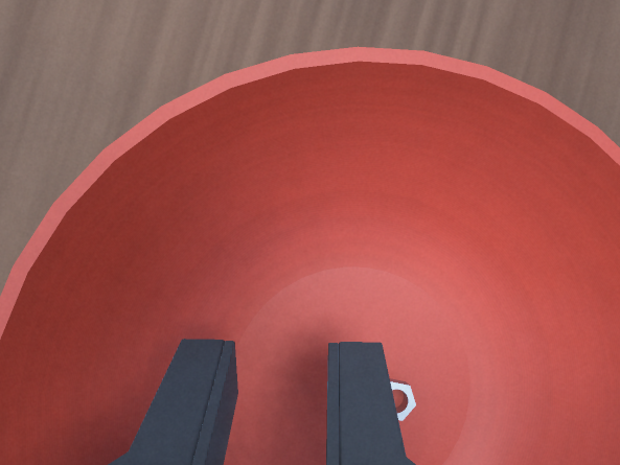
the bowl seen at x=367, y=239 depth value (centimetres) = 17
the spot at pixel x=59, y=116 depth from viewpoint (centimetres) = 16
camera depth of the spot at pixel x=389, y=10 (centimetres) = 17
the nut seen at x=407, y=400 z-depth (centimetres) = 16
closest to lens, the spot at pixel x=338, y=72 or the spot at pixel x=239, y=421 = spot at pixel x=338, y=72
the spot at pixel x=242, y=299 z-depth (centimetres) = 16
farther target (the spot at pixel x=97, y=347, the spot at pixel x=101, y=83) = spot at pixel x=101, y=83
